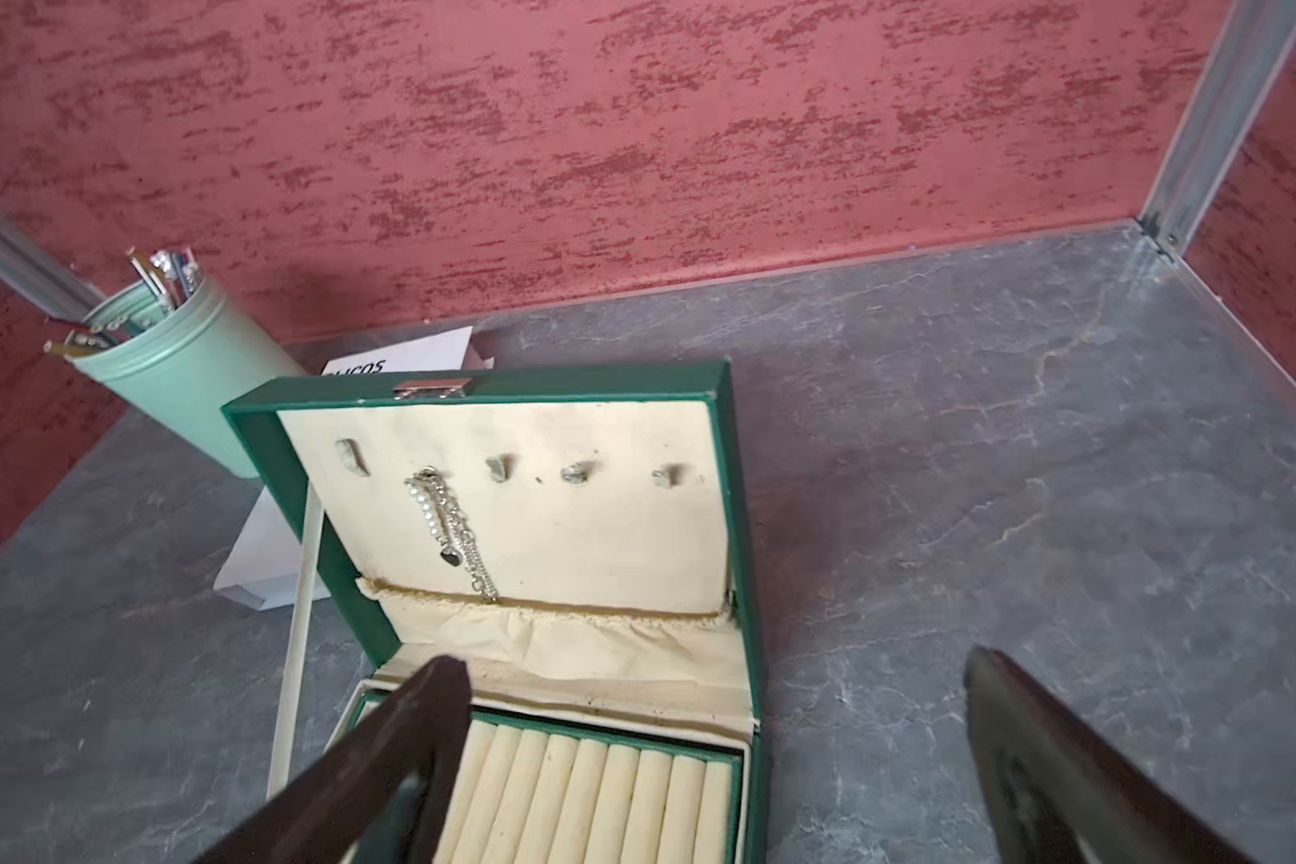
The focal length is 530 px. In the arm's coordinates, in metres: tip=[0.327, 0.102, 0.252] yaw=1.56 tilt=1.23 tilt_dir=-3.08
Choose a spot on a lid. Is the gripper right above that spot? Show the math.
Lid: at (585, 464)
Spot straight below the gripper: (812, 836)
Gap right in the image: about -0.070 m
Gap up in the image: about 0.103 m
Image right, in the arm's axes = (cos(yaw), sin(yaw)) = (cos(1.56), sin(1.56)) = (0.011, 1.000)
Image up, in the arm's axes = (-sin(yaw), cos(yaw)) = (-1.000, 0.011)
Move = gap right * image right + gap up * image up = -0.070 * (0.011, 1.000) + 0.103 * (-1.000, 0.011) = (-0.104, -0.069) m
Goal = tip + move = (0.327, 0.102) + (-0.104, -0.069) = (0.223, 0.033) m
Length of the move = sqrt((-0.104)^2 + (-0.069)^2) = 0.125 m
Lined up (within 0.02 m)? 0.125 >= 0.02, so no
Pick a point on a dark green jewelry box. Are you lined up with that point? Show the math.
Dark green jewelry box: at (631, 402)
Spot straight below the gripper: (812, 836)
Gap right in the image: about -0.036 m
Gap up in the image: about 0.099 m
Image right, in the arm's axes = (cos(yaw), sin(yaw)) = (cos(1.56), sin(1.56)) = (0.011, 1.000)
Image up, in the arm's axes = (-sin(yaw), cos(yaw)) = (-1.000, 0.011)
Move = gap right * image right + gap up * image up = -0.036 * (0.011, 1.000) + 0.099 * (-1.000, 0.011) = (-0.099, -0.035) m
Goal = tip + move = (0.327, 0.102) + (-0.099, -0.035) = (0.228, 0.067) m
Length of the move = sqrt((-0.099)^2 + (-0.035)^2) = 0.105 m
Lined up (within 0.02 m)? 0.105 >= 0.02, so no
